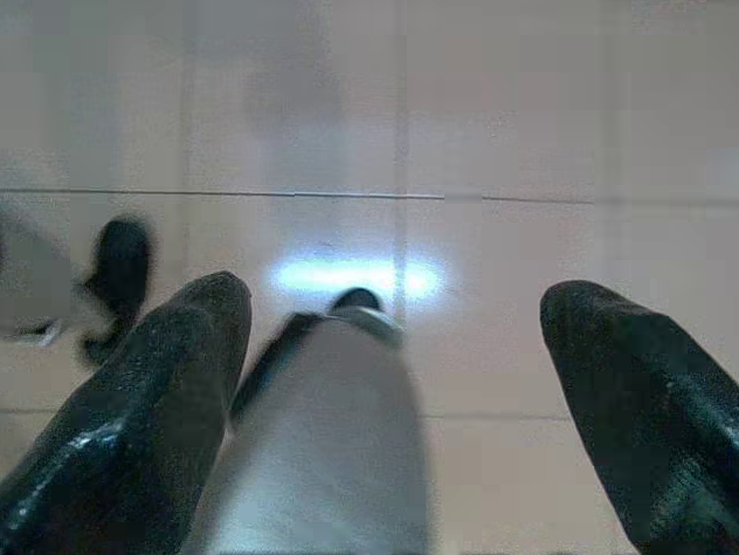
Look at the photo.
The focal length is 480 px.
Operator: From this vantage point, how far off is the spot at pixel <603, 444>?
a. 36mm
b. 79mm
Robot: b.
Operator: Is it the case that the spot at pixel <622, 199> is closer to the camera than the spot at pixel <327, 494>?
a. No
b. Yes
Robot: a.
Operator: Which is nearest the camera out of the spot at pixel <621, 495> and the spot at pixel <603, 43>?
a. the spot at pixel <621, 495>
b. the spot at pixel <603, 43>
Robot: a.
